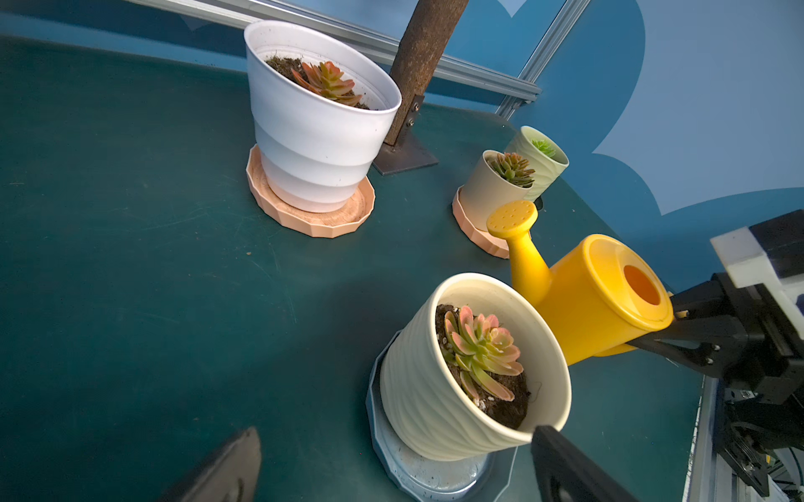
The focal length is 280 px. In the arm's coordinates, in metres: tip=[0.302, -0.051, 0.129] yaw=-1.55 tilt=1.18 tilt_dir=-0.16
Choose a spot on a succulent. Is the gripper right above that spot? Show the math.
Succulent: at (480, 347)
Spot straight below the gripper: (324, 461)
Error right in the picture ≈ 0.076 m
Error up in the picture ≈ 0.053 m
Picture right, in the arm's axes = (cos(yaw), sin(yaw)) = (cos(-1.55), sin(-1.55)) = (0.021, -1.000)
Picture up, in the arm's axes = (-sin(yaw), cos(yaw)) = (1.000, 0.021)
Move = error right * picture right + error up * picture up = 0.076 * (0.021, -1.000) + 0.053 * (1.000, 0.021) = (0.055, -0.075) m
New position = tip + move = (0.302, -0.051) + (0.055, -0.075) = (0.357, -0.126) m
Length of the move = sqrt(0.055^2 + (-0.075)^2) = 0.093 m
Lined up (within 0.02 m)? 0.093 >= 0.02, so no
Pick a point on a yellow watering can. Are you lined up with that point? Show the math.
Yellow watering can: at (595, 300)
Spot straight below the gripper: (324, 461)
Error right in the picture ≈ 0.182 m
Error up in the picture ≈ 0.099 m
Picture right, in the arm's axes = (cos(yaw), sin(yaw)) = (cos(-1.55), sin(-1.55)) = (0.021, -1.000)
Picture up, in the arm's axes = (-sin(yaw), cos(yaw)) = (1.000, 0.021)
Move = error right * picture right + error up * picture up = 0.182 * (0.021, -1.000) + 0.099 * (1.000, 0.021) = (0.103, -0.180) m
New position = tip + move = (0.302, -0.051) + (0.103, -0.180) = (0.405, -0.231) m
Length of the move = sqrt(0.103^2 + (-0.180)^2) = 0.207 m
Lined up (within 0.02 m)? 0.207 >= 0.02, so no
